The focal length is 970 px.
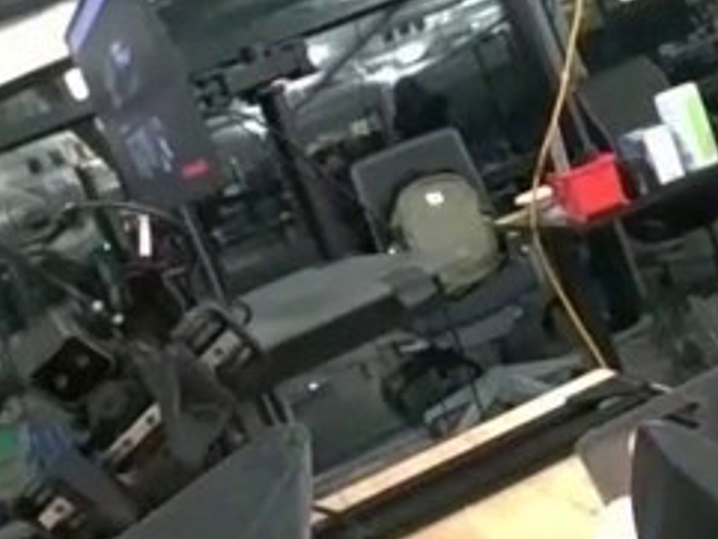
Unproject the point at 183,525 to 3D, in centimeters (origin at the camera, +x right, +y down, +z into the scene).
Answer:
(-1.4, 2.1, 7.9)

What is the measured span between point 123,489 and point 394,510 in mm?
286

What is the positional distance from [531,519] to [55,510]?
339 millimetres

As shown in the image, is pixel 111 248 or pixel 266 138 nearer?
pixel 111 248

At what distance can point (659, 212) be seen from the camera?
264.4cm

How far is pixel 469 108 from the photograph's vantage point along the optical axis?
13.146ft

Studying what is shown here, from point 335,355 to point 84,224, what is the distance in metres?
0.519

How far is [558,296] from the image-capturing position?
3.130m

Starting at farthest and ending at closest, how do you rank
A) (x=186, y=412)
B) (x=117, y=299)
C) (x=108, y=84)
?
(x=108, y=84) > (x=117, y=299) > (x=186, y=412)

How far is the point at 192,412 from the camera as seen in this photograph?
23.22 inches

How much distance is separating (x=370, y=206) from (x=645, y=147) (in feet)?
3.687

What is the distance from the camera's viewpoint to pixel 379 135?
12.968 feet

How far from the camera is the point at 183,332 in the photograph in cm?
59.8

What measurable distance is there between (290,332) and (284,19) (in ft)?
9.641

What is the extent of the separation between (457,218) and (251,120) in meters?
0.940

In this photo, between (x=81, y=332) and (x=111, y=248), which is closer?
(x=81, y=332)

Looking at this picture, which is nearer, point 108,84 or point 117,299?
point 117,299

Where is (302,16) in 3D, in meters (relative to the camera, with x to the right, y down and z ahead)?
(-0.222, -1.013, 3.906)

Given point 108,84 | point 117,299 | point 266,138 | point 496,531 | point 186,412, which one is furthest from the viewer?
point 266,138

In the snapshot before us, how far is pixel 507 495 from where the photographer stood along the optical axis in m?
0.775

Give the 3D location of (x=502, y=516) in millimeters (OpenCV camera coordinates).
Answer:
(111, 191, 739)

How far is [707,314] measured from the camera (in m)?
2.755

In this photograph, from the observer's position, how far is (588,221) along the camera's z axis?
8.270 ft
